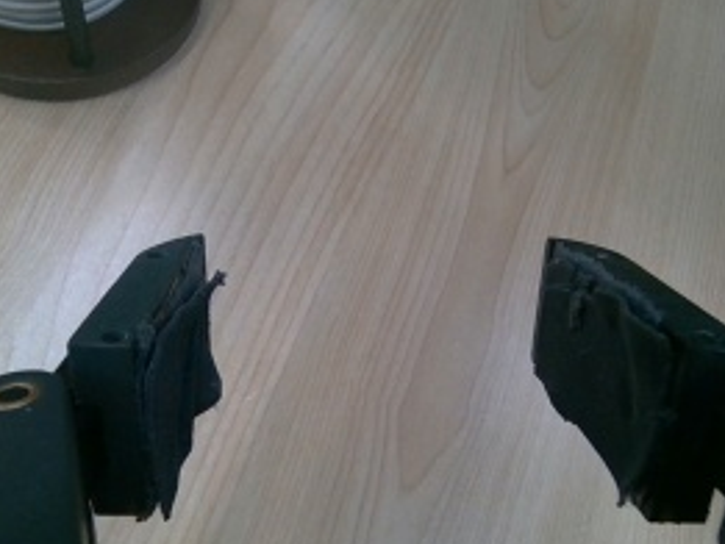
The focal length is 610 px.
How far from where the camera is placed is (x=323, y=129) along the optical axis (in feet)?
0.75

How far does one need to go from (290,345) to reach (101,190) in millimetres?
83

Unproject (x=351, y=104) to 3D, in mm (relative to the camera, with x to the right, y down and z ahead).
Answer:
(-5, -65, 235)

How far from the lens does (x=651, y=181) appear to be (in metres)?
0.26

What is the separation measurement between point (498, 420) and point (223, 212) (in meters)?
0.12

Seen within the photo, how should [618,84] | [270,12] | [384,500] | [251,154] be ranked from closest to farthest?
[384,500]
[251,154]
[270,12]
[618,84]

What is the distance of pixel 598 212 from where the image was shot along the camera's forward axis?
250 millimetres

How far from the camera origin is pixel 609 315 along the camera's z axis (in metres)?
0.09

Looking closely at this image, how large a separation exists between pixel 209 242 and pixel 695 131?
220 millimetres

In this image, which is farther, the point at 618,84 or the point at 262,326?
the point at 618,84

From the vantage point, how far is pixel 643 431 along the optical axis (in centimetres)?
8.0

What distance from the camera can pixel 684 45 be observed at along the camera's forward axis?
29.7cm

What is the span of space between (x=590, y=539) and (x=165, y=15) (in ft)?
0.77

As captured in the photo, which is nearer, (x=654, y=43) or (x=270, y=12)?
(x=270, y=12)

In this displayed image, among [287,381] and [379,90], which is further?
[379,90]

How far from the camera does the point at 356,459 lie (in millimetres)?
191

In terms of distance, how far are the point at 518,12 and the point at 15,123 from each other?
8.42 inches

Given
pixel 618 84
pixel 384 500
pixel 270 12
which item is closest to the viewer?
pixel 384 500

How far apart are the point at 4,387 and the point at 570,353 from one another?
0.08 meters

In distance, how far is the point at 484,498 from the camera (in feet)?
0.65

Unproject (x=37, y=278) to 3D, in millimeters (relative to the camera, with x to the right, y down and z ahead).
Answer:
(-102, 2, 182)

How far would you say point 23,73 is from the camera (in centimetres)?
19.2

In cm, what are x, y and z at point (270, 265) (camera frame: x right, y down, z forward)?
(-3.2, -0.2, 20.5)
